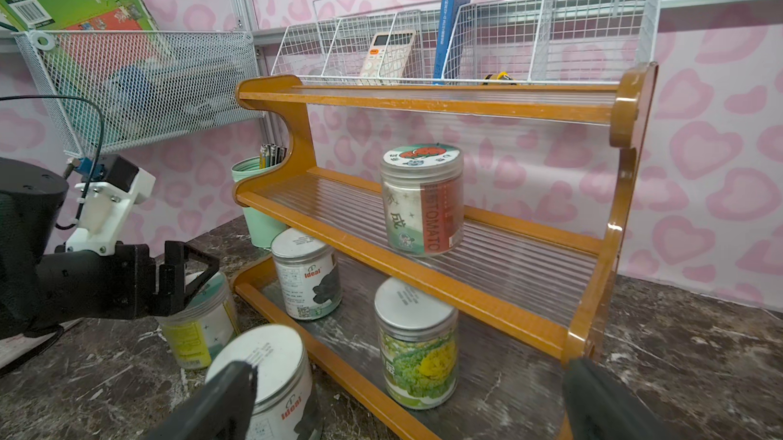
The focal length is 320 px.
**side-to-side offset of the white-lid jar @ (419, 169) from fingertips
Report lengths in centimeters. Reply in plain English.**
1.1 centimeters to the right to line up with the white-lid jar @ (419, 169).

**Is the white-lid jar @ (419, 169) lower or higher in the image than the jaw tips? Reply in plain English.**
The white-lid jar @ (419, 169) is higher in the image.

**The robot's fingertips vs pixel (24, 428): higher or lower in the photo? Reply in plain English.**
In the photo, the robot's fingertips appear higher than pixel (24, 428).

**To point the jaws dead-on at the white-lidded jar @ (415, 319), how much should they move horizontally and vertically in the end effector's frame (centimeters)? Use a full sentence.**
The gripper should go 0.9 centimeters to the right and 14.1 centimeters down.

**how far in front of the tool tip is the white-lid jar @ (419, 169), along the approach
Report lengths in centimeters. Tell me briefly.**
The white-lid jar @ (419, 169) is 20.3 centimeters ahead.

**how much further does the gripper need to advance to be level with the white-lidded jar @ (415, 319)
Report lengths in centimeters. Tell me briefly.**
Looks like 15.7 centimeters.

